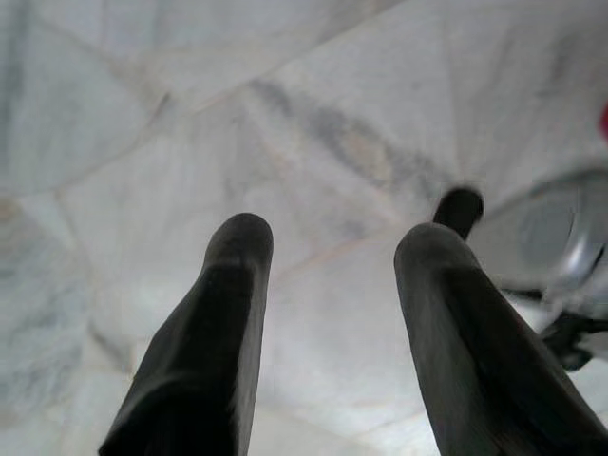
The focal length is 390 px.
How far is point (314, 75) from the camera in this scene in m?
0.624

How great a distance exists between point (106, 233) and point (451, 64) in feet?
2.151

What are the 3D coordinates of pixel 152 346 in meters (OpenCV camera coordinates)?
(-0.026, 0.020, 0.065)

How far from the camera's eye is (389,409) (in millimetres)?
650

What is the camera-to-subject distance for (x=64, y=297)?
28.49 inches

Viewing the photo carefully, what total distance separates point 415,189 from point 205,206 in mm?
353

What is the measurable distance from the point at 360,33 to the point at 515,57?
24.1cm

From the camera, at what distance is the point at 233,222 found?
98 millimetres

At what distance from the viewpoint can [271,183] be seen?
64.6 cm

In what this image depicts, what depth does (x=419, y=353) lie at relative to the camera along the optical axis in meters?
0.086

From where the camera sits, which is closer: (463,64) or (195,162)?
(463,64)

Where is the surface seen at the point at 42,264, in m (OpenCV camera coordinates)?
(-0.497, 0.068, 0.726)

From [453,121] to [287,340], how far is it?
1.485 ft

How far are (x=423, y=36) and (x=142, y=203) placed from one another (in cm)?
54.6

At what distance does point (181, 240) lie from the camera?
677 millimetres

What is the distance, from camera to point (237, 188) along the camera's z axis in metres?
0.655

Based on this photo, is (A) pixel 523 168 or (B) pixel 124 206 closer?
(A) pixel 523 168

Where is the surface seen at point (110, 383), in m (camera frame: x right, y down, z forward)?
(-0.368, 0.294, 0.728)

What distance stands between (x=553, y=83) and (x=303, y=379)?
2.041 ft

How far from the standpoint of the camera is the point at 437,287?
0.242 feet

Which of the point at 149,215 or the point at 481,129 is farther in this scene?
the point at 149,215
